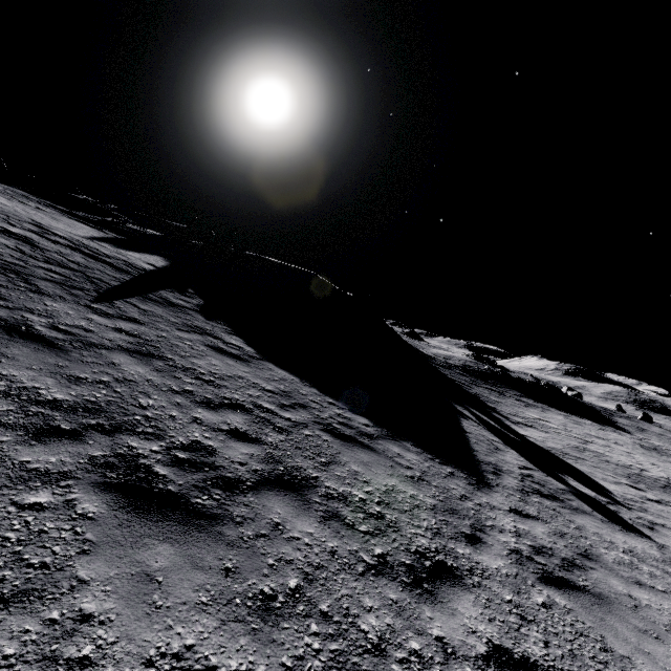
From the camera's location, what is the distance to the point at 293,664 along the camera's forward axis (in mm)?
2516

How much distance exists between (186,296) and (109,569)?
1266 centimetres

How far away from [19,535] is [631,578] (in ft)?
28.6

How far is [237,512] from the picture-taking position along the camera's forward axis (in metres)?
3.75

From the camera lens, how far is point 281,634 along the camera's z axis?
2.68 metres

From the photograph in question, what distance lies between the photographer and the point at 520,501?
750 centimetres

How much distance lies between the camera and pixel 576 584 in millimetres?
5066

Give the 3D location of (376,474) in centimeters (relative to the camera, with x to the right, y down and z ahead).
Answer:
(74, 249, 601)

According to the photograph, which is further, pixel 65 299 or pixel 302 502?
pixel 65 299

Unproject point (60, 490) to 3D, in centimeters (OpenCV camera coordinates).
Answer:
(-255, 143, 310)

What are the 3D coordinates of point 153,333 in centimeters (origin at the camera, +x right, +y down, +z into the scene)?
(-439, -4, 810)

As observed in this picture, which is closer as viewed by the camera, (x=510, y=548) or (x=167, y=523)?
(x=167, y=523)

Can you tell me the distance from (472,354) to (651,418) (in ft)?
84.7

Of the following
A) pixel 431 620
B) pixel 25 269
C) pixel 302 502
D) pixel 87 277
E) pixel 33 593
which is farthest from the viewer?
pixel 87 277

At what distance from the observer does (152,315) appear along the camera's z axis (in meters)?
9.54

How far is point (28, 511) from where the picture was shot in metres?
2.80

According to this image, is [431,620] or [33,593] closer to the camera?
[33,593]

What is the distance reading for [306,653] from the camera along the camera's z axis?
2.63 m

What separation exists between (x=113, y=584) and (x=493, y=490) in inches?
294

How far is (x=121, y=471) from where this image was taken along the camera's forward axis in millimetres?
3623

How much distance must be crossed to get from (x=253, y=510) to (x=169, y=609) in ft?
4.58

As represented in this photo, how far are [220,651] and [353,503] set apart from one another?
2.68 meters

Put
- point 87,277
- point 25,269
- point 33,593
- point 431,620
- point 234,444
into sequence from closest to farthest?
1. point 33,593
2. point 431,620
3. point 234,444
4. point 25,269
5. point 87,277
